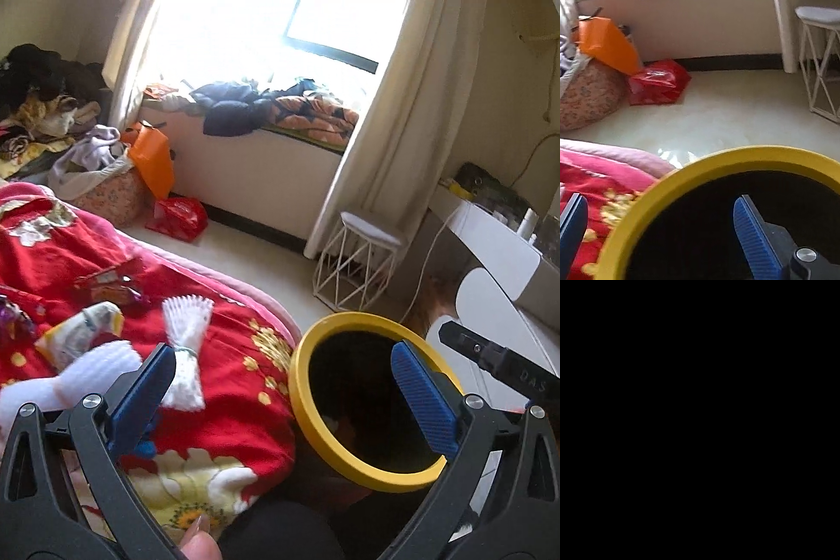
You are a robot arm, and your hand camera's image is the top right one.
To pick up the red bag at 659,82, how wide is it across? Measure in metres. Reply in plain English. From the image, the width of the red bag at 659,82 is estimated at 0.36 meters.
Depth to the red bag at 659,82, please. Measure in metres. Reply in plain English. The camera is separated from the red bag at 659,82 by 1.51 meters.
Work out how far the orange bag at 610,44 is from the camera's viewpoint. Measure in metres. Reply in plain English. Measured from the camera, the orange bag at 610,44 is 1.51 meters away.
